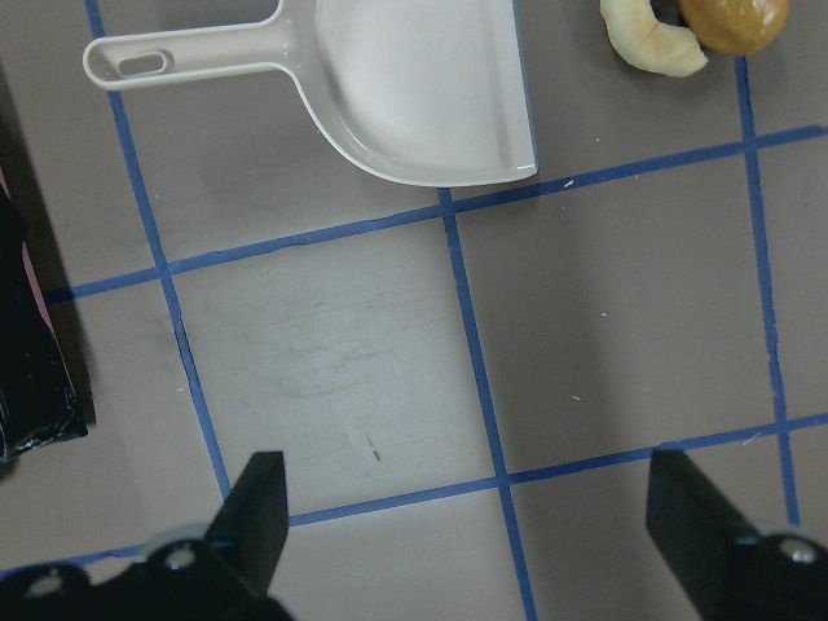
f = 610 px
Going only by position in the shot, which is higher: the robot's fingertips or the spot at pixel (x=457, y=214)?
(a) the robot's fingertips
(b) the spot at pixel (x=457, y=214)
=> (b)
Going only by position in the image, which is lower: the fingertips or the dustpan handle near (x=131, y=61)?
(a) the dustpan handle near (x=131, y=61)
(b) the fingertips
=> (b)
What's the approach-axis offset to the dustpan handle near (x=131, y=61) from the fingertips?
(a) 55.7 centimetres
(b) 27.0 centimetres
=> (b)
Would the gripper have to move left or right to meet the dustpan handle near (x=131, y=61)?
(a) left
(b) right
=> (a)
